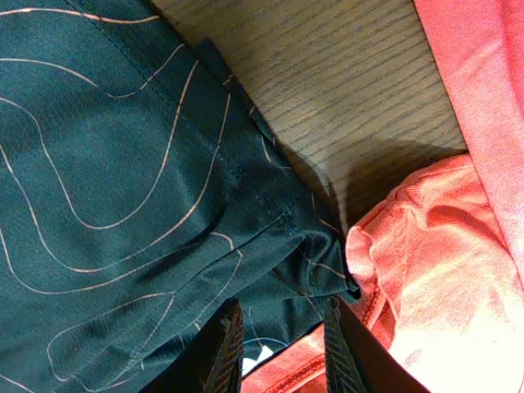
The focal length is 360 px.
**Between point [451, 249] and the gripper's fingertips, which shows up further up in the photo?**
Point [451, 249].

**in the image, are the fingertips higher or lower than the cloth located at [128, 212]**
Lower.

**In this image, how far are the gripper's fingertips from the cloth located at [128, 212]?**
0.089 m.

